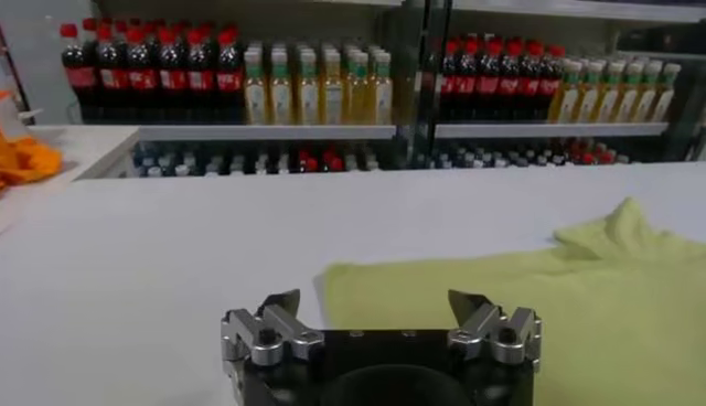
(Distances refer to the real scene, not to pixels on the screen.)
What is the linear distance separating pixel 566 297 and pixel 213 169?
1029mm

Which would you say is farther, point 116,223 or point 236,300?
point 116,223

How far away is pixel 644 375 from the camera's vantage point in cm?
27.8

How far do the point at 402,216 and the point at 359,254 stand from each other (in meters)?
0.10

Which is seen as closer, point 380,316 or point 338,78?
point 380,316

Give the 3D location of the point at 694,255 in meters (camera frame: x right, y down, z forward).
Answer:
(0.404, 0.055, 0.428)

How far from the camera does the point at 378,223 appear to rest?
45.9 cm

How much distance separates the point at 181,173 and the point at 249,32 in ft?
1.71

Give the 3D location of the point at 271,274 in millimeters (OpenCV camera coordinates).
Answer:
(-81, 65, 363)

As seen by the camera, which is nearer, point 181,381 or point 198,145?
point 181,381

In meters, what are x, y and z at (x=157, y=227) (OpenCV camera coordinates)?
(-0.229, 0.022, 0.424)

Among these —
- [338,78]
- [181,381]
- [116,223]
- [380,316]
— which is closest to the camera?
[181,381]

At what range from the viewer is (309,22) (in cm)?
121.0

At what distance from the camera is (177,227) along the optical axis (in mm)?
425

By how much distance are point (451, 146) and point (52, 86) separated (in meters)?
1.26

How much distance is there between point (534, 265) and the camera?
0.40 m

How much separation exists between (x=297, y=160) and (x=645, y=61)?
1264 millimetres

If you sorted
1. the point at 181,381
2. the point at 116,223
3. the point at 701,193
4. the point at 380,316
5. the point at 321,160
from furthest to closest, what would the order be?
the point at 321,160 → the point at 701,193 → the point at 116,223 → the point at 380,316 → the point at 181,381

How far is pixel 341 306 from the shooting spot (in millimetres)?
329

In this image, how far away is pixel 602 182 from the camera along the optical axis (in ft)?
2.00

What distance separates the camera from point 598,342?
0.30 metres

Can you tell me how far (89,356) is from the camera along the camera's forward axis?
0.882 feet

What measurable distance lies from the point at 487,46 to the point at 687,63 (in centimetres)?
72.9
